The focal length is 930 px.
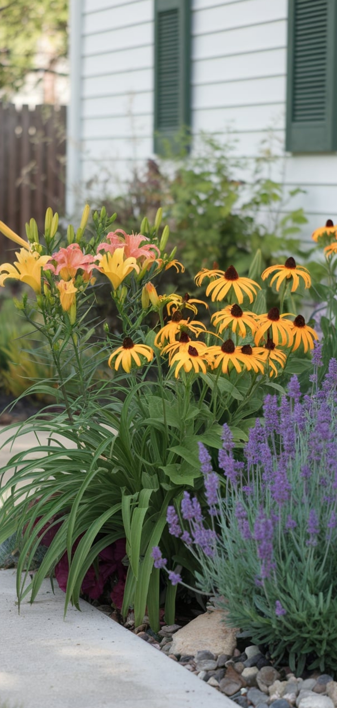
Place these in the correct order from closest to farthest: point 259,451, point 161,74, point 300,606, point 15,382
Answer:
point 300,606, point 259,451, point 15,382, point 161,74

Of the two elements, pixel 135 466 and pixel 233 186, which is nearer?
pixel 135 466

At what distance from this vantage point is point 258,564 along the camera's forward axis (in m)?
2.48

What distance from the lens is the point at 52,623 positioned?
9.52 ft

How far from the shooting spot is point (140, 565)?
2947 mm

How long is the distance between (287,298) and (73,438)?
162 cm

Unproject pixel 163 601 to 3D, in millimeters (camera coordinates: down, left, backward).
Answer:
(848, 17, -3168)

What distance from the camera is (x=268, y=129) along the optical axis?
6578 millimetres

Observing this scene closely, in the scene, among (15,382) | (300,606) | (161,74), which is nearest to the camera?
(300,606)

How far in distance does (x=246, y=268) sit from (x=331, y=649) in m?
4.30

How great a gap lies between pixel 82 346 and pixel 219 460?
0.69 m

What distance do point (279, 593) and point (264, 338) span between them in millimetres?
1012

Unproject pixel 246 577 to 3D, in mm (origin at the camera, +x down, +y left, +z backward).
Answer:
(625, -219, -2594)

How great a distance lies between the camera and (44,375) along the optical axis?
6199 mm

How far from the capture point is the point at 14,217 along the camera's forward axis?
40.1ft

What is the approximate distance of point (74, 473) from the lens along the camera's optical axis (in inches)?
128

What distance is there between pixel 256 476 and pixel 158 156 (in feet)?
16.8

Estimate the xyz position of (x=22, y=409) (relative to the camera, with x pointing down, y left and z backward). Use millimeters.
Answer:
(378, 1006, -6359)

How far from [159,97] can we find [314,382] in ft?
17.8

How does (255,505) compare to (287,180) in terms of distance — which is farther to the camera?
(287,180)

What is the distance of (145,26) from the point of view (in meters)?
8.47

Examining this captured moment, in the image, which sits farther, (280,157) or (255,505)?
(280,157)

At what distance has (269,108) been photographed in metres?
6.67
